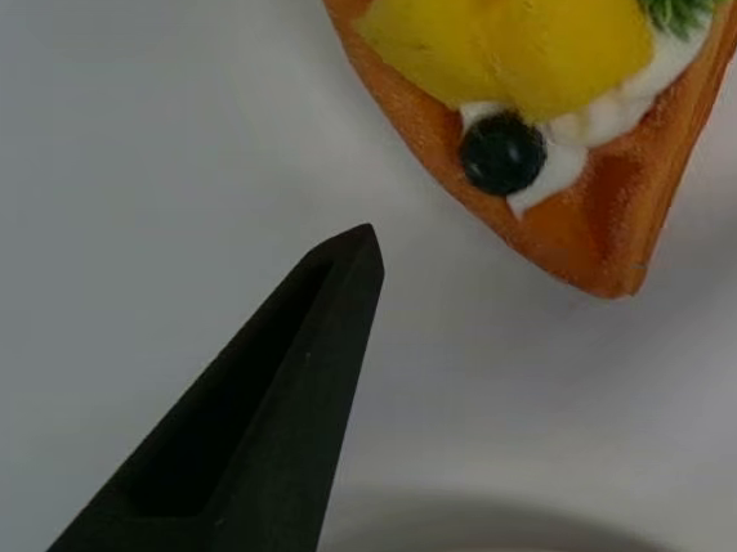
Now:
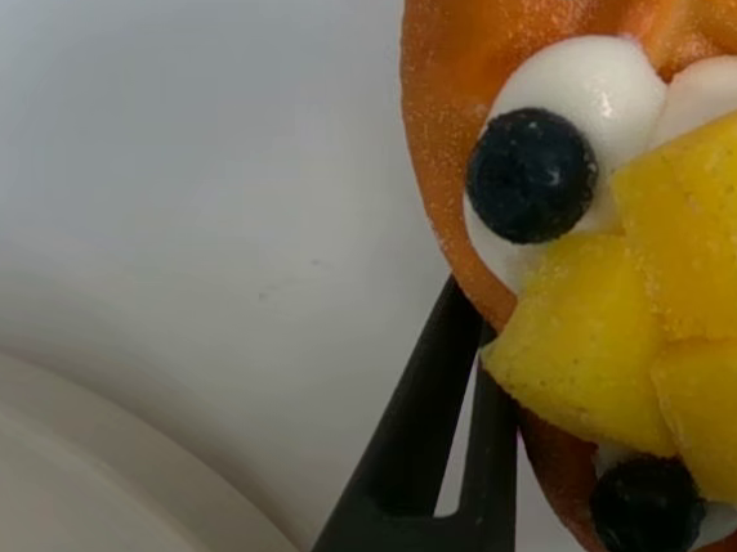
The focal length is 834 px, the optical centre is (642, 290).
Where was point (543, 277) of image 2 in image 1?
moved
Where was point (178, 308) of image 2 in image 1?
[707, 482]
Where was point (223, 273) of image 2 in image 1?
out of view
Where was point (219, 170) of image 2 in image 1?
out of view
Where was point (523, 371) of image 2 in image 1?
moved
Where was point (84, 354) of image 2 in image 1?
[629, 519]
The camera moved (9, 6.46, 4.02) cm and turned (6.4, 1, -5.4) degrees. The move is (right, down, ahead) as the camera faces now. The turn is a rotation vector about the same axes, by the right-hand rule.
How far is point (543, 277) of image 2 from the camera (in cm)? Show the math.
In image 1: it moved, so can't triangulate
Depth: about 9.2 cm
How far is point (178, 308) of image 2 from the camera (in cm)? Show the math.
In image 1: (707, 482)
Lens distortion: small
Without the rotation = (707, 482) rotated by (-6.4, -1, 5.4) degrees = (671, 588)
Parallax in x = 671 - 178 = 493 px
Pixels from centre = 671 - 642 = 29 px
Depth = (focal length * move right - pixels from centre * move ahead) / parallax = (834 * 9 - 29 * 4.02) / 493 = (7506 - 116.58) / 493 = 7389.42 / 493 = 15.0 cm
